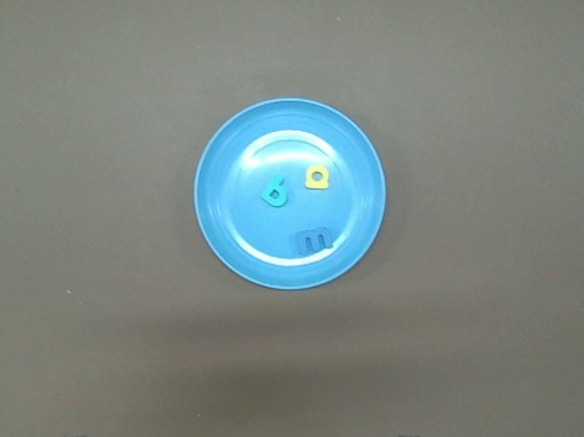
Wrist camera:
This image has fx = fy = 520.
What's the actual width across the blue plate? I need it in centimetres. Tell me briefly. It's about 19.9 cm across.
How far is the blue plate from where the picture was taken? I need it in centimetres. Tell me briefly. Depth: 56.3 cm.
